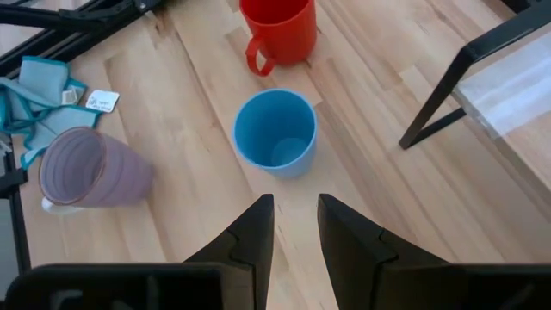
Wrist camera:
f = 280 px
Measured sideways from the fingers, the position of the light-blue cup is 7 mm left.
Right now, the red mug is 255 mm from the gripper tips.
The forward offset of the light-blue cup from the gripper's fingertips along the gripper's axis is 215 mm.
